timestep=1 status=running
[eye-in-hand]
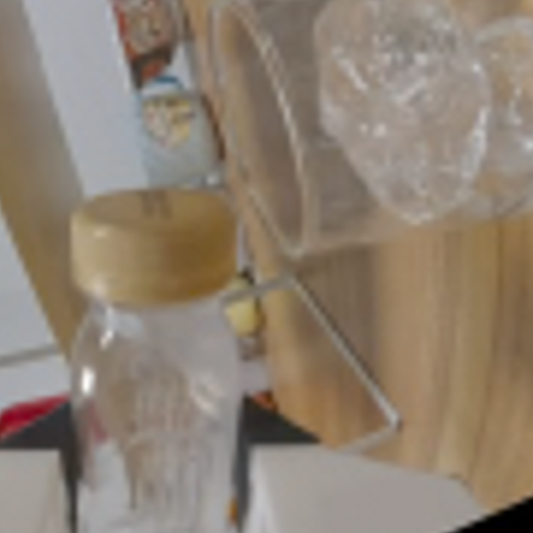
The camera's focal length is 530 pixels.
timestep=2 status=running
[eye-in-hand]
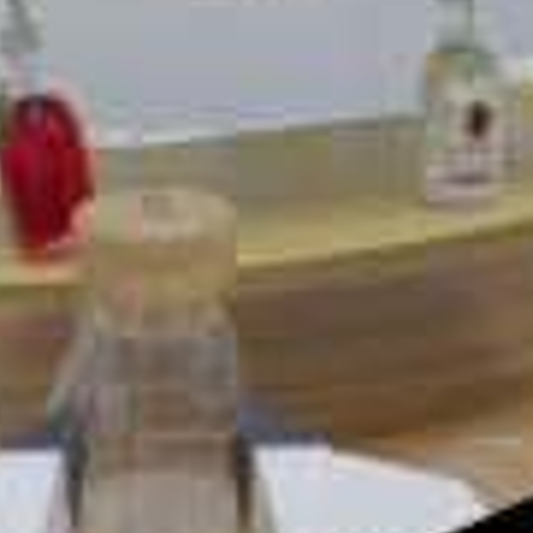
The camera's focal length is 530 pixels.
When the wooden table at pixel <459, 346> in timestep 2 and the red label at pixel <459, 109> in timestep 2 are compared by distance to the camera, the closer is the red label.
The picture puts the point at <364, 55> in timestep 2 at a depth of 193.4 cm.
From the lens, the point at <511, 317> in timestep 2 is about 40.0 cm away.
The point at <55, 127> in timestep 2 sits 18.4 cm from the camera.
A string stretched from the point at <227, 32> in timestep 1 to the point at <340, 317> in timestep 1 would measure 27.6 cm.
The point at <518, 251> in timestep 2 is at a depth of 48.9 cm.
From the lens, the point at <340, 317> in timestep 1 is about 37.1 cm away.
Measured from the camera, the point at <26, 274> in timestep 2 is 19.6 cm away.
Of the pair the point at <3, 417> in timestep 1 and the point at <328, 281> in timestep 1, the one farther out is the point at <328, 281> in timestep 1.
